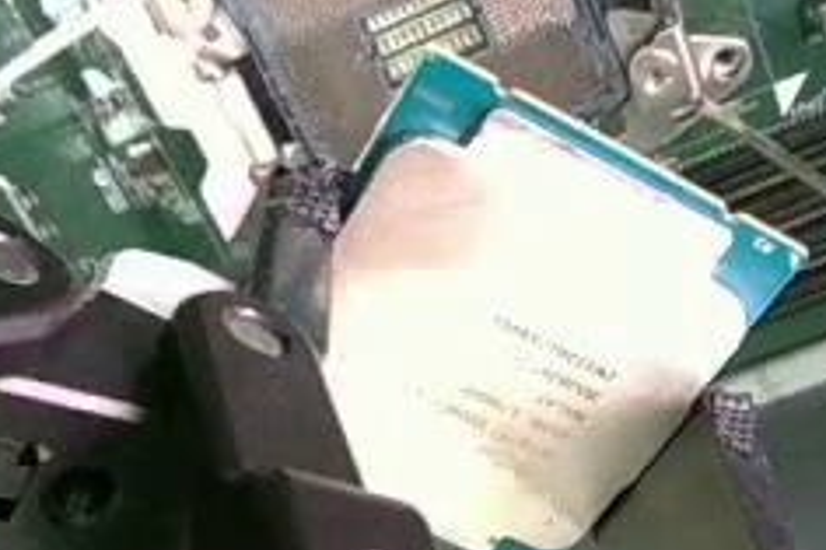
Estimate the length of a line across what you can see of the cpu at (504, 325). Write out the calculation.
Real span ~ 4.4 cm
Edge pixels: (337, 232), (680, 423)
Apparent span = sqrt((680 - 337)**2 + (423 - 232)**2) = 393 px
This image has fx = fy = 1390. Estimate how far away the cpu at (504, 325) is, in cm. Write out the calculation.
Depth = focal length * real span / apparent span = 1390 * 4.4 / 393 = 15.6 cm
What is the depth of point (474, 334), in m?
0.15
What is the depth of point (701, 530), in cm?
14.4
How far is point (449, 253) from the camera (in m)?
0.14
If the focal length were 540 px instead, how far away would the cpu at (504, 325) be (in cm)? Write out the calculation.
Depth = focal length * real span / apparent span = 540 * 4.4 / 393 = 6.0 cm
